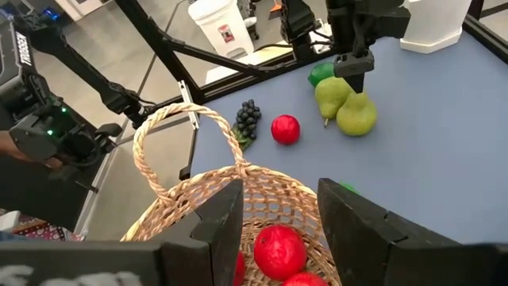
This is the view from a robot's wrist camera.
The estimated depth of the pear seen at (357,114) from the camera is 499 mm.
The z-distance from the camera to the green lime seen at (321,71) is 622 mm.
The red apple seen at (279,245) is at a depth of 372 mm.
